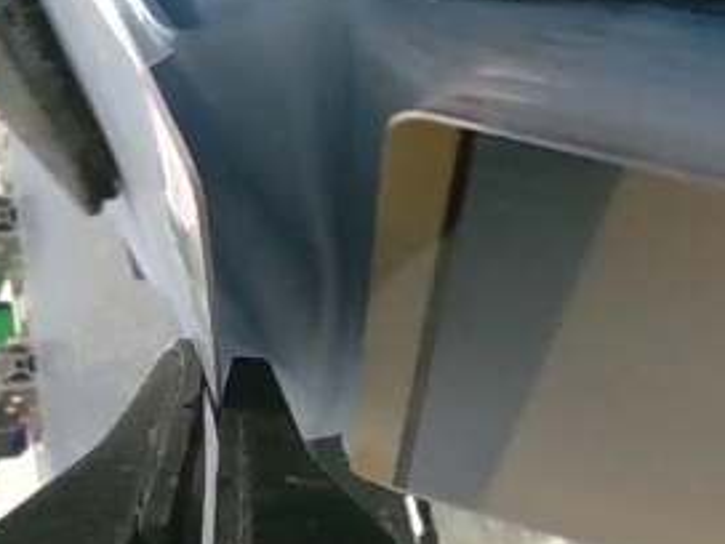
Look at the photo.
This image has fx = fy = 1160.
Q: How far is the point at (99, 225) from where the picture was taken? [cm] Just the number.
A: 63.8
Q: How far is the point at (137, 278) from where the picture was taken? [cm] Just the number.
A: 57.5
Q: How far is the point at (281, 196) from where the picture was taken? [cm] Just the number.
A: 11.0
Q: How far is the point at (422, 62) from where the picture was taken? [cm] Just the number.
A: 9.5
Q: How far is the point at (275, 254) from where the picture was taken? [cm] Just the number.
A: 11.6
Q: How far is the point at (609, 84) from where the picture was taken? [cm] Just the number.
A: 9.1
